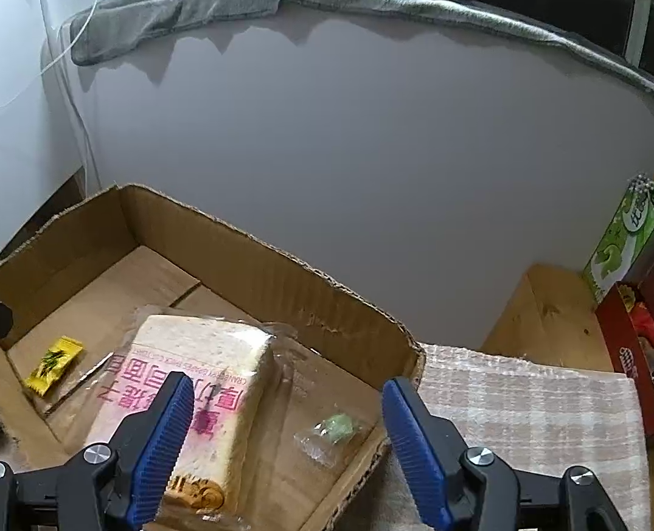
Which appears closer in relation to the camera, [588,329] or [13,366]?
[13,366]

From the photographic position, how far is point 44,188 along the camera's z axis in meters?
0.565

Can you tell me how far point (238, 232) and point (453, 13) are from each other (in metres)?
0.457

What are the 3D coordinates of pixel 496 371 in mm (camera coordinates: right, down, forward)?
(119, 71, 234)

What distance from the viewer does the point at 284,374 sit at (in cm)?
21.6

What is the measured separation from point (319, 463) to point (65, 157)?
29.75 inches

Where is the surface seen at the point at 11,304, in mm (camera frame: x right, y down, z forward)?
(-229, 26, 201)

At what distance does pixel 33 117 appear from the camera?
1.611 feet

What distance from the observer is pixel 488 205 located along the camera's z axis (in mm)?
626

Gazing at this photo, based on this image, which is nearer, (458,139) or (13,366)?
(13,366)

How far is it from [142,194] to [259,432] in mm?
193

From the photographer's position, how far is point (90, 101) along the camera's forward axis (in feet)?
1.856

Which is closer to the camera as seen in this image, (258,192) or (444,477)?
(444,477)

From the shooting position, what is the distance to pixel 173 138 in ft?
2.011

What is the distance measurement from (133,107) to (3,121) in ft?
0.807

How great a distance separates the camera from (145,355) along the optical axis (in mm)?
176

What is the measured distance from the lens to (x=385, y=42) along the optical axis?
1.546 feet

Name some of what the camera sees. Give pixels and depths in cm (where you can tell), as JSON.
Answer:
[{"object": "green carton", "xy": [629, 236]}, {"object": "green sweet", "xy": [334, 430], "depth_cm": 19.3}, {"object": "yellow candy packet", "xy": [53, 366], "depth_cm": 19.0}, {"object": "open cardboard box", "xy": [342, 295], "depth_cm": 19.7}]
